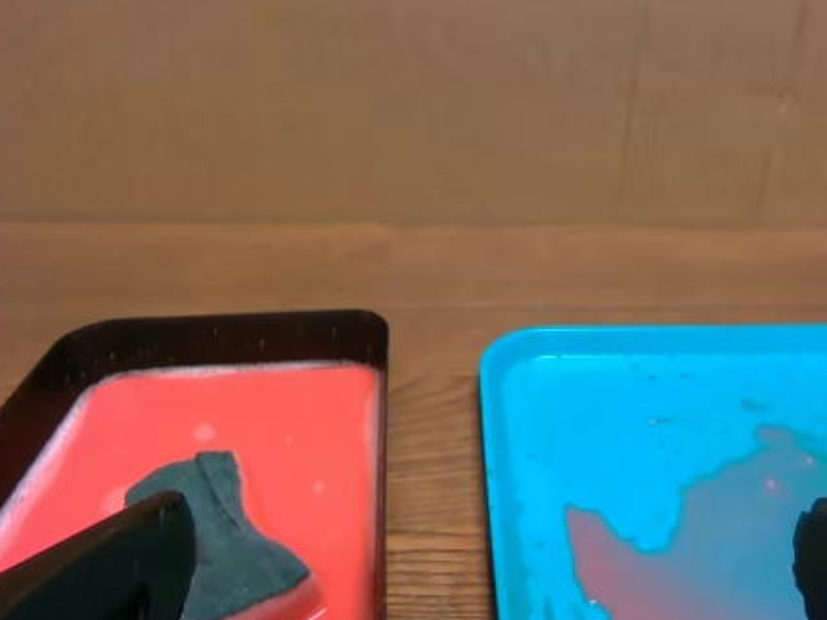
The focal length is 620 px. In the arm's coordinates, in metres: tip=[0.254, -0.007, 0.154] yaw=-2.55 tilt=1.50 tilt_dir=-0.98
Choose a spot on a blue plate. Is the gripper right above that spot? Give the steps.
Blue plate: pixel (672, 435)
Spot straight below the gripper: below the image
Error right in the image ≈ 0.109 m
Error up in the image ≈ 0.205 m
Image right, in the arm's axes = (cos(yaw), sin(yaw)) = (cos(-2.55), sin(-2.55)) = (-0.830, -0.558)
Image up, in the arm's axes = (-sin(yaw), cos(yaw)) = (0.558, -0.830)
Move = error right · image right + error up · image up = 0.109 · (-0.830, -0.558) + 0.205 · (0.558, -0.830) = (0.024, -0.231) m
New position = tip + move = (0.254, -0.007) + (0.024, -0.231) = (0.278, -0.238) m
Length of the move = √(0.024² + (-0.231)²) = 0.232 m
Lined up (within 0.02 m)? 0.232 ≥ 0.02, so no
